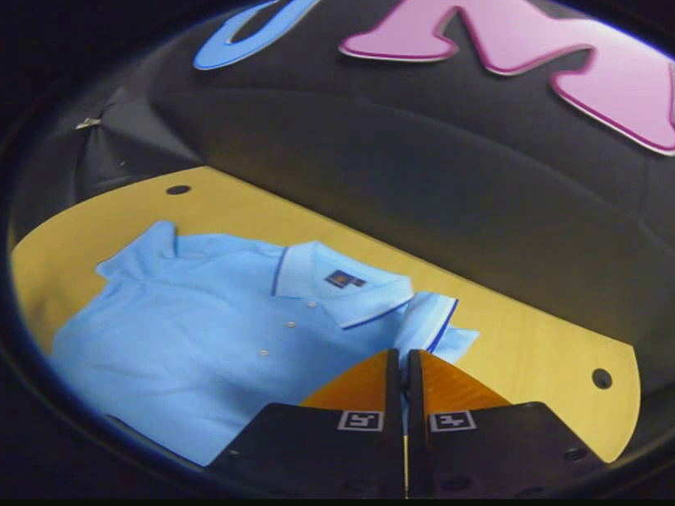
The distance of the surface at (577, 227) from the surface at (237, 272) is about 41.4 centimetres.
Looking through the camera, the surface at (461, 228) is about 29.6 centimetres away.
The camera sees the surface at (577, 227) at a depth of 18.0 centimetres.
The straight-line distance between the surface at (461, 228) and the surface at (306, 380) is 27.5 centimetres.
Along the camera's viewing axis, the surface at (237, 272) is 29.1 centimetres out.
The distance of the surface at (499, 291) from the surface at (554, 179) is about 23.6 centimetres.
